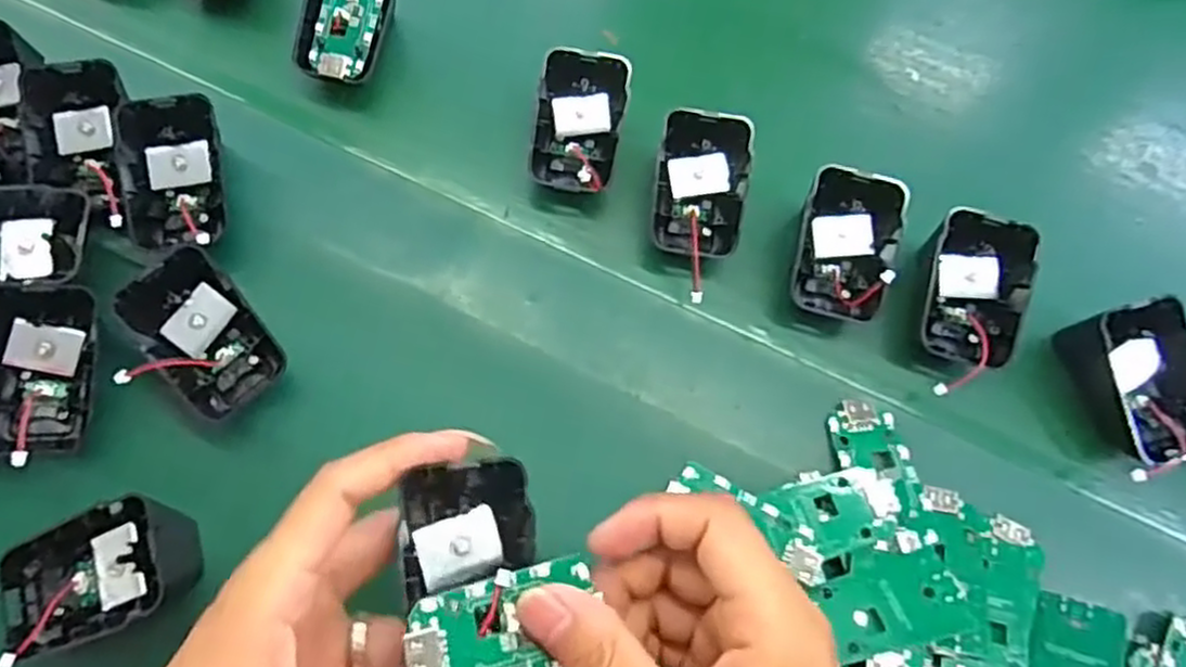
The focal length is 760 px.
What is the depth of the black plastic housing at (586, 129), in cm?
38.8
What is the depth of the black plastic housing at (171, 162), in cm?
35.4
